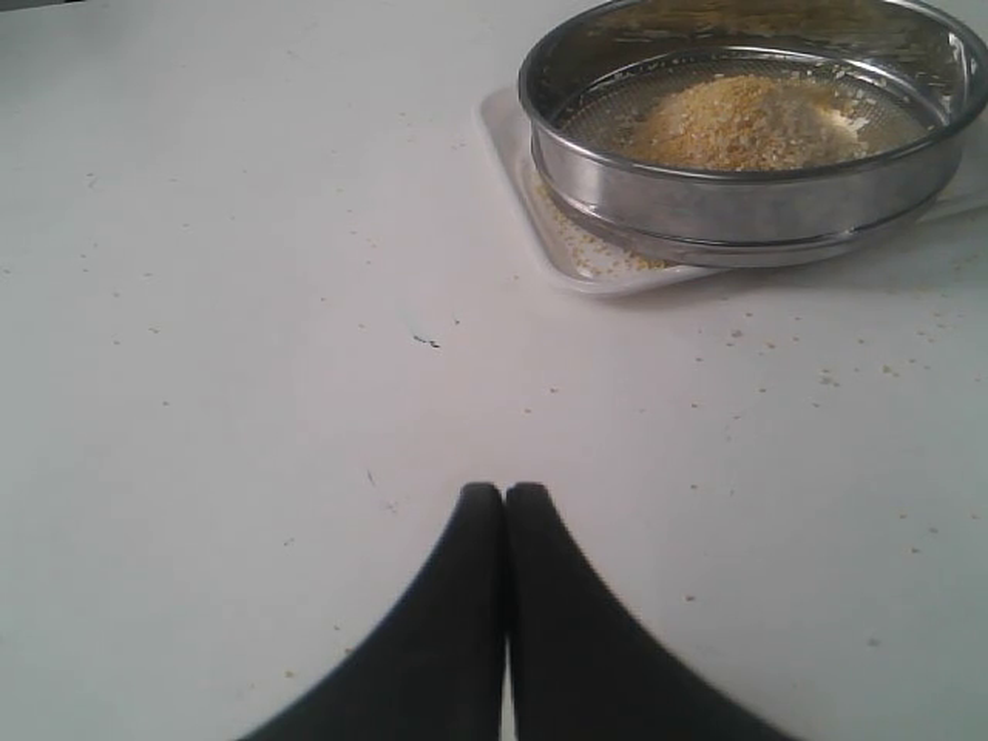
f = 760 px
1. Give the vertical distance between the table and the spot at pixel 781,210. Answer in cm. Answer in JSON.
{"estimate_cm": 4.6}
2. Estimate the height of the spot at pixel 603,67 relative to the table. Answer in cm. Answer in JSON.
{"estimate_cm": 2.3}
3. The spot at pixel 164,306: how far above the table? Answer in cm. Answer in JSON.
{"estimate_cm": 0.0}
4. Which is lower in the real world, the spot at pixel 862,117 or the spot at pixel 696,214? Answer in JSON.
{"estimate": "spot at pixel 862,117"}
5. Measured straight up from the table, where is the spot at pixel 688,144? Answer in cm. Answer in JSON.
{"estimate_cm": 2.8}
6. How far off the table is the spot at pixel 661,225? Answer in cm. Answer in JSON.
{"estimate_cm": 3.4}
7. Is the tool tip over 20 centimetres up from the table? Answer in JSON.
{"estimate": false}
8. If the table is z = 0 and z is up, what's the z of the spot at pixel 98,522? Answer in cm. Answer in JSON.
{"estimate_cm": 0.0}
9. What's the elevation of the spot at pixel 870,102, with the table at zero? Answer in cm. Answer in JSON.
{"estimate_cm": 1.7}
